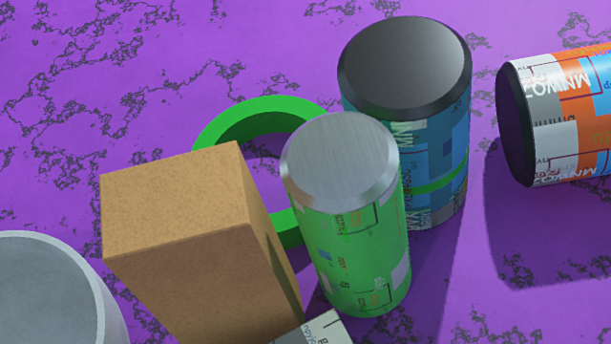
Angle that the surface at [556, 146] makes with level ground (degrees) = 58
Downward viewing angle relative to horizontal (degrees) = 57
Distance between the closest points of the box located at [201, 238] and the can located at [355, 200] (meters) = 0.013
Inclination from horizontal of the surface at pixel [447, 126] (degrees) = 90
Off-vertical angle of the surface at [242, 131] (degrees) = 0
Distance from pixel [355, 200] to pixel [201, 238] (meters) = 0.066
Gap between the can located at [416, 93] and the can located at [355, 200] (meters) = 0.008
